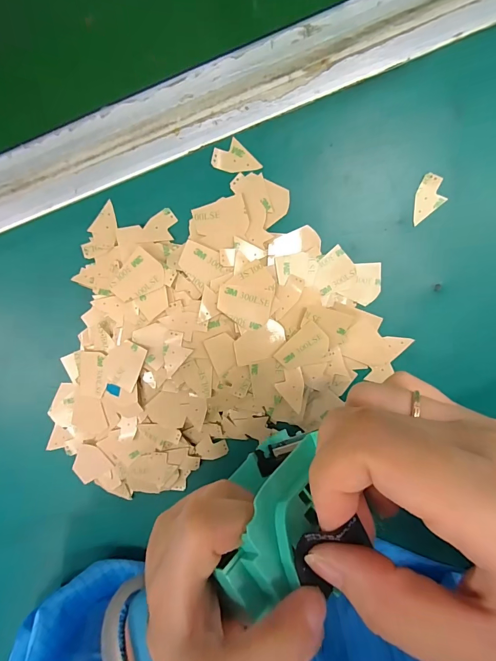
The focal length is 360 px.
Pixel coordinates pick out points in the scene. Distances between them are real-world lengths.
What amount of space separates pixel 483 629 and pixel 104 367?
196 mm

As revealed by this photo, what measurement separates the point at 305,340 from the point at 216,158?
0.111m

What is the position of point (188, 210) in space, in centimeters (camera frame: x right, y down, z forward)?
(-3.3, -6.7, 20.3)

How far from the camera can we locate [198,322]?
0.202 m

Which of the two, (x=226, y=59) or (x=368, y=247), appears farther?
(x=368, y=247)

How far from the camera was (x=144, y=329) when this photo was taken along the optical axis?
0.670 feet

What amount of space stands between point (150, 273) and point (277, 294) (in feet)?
0.233

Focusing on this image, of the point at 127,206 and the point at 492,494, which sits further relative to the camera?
the point at 127,206

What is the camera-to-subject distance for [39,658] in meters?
0.195

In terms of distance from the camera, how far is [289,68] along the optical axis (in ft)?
0.618

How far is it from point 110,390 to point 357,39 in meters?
0.232

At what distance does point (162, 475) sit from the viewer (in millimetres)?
229

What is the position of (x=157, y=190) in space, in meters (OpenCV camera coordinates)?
(-0.051, -0.079, 0.203)

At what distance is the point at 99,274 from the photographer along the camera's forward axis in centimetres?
20.6

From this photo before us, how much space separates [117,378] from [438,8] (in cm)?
25.9

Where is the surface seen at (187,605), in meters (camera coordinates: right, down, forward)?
(-0.022, 0.099, 0.130)

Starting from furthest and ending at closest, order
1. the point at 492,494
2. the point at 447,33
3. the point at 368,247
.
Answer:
the point at 368,247 → the point at 447,33 → the point at 492,494

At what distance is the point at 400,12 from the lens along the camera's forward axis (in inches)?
7.18

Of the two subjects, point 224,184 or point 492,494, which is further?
point 224,184

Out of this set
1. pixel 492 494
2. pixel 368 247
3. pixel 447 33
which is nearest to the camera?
pixel 492 494

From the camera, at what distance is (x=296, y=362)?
20.6 cm

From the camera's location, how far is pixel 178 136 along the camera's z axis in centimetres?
19.7

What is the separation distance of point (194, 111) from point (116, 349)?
0.137 meters
